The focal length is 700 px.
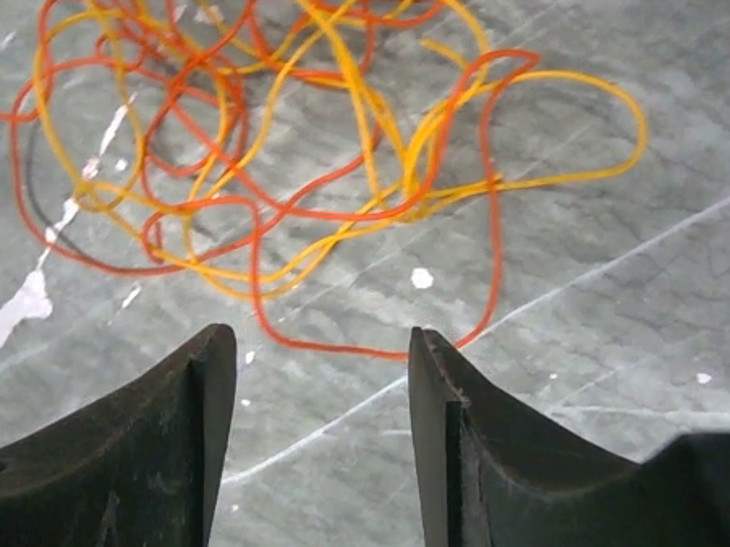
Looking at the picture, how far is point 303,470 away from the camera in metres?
0.261

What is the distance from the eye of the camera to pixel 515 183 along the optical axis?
0.226 m

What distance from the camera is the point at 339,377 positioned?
0.251 meters

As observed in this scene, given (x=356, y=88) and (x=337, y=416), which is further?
(x=337, y=416)

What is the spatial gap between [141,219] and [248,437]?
89 mm

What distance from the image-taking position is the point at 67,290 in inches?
10.13

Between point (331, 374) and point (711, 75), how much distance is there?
156mm

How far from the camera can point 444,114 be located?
8.82 inches

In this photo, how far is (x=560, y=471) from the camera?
7.2 centimetres

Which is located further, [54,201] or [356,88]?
[54,201]

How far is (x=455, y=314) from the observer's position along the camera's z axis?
0.786 feet

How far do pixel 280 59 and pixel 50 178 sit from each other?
9.5 cm

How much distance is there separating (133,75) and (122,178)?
36mm

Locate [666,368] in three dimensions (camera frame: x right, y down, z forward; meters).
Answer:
(0.099, 0.031, 0.234)

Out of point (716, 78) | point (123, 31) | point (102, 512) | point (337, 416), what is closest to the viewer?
point (102, 512)

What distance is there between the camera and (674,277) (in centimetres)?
22.7

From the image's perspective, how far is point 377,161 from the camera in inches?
9.10

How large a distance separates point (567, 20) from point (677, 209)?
68mm

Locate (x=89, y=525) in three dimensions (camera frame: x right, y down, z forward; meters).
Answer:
(-0.026, 0.024, 0.067)

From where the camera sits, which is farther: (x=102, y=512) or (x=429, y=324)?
(x=429, y=324)

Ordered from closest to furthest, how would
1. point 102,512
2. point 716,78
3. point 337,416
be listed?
point 102,512, point 716,78, point 337,416

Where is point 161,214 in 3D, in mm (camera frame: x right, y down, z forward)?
(-71, -21, 244)

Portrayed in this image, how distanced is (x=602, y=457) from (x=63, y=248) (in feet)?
0.732
